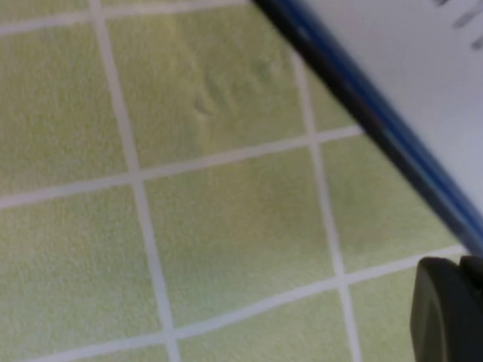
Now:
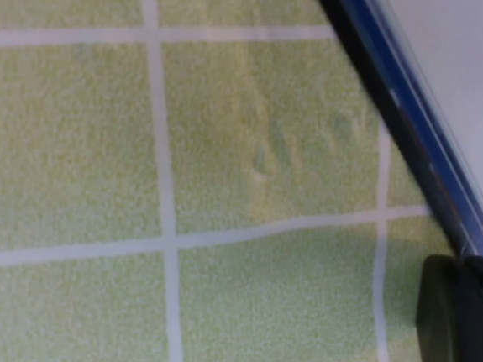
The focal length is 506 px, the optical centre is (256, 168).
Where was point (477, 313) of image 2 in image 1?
on the gripper
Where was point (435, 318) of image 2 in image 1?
on the gripper
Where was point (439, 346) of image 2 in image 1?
on the gripper
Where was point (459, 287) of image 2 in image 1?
on the gripper
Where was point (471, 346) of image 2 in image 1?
on the gripper
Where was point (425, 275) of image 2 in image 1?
on the gripper
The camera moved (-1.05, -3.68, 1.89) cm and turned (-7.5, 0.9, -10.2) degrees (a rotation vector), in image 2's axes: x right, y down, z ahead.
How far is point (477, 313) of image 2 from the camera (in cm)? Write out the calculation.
Same point in image 1: it moves with the camera, so can't triangulate
Depth ≈ 8.6 cm
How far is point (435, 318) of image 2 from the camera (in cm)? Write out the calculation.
Same point in image 1: it moves with the camera, so can't triangulate
Depth ≈ 10.0 cm
